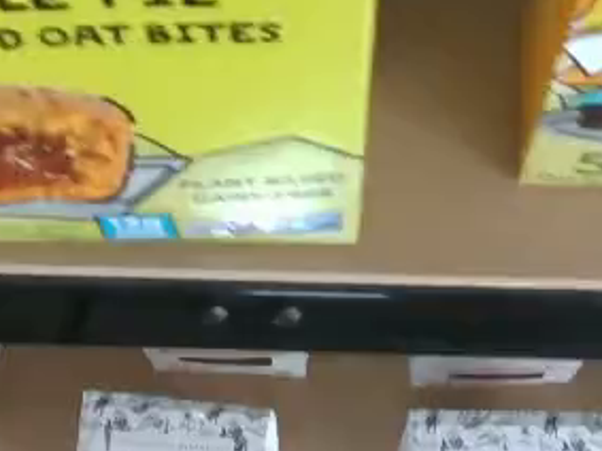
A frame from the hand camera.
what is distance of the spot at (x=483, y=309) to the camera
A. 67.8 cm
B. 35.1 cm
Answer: B
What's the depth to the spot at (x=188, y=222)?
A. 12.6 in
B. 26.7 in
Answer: A
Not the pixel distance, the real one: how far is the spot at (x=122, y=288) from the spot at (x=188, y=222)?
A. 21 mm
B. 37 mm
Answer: B
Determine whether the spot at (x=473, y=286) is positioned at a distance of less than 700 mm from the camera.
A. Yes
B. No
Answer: A
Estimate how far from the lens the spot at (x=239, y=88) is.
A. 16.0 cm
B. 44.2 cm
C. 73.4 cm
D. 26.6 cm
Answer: D
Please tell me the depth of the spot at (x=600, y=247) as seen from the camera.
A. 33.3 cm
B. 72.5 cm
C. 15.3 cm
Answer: A
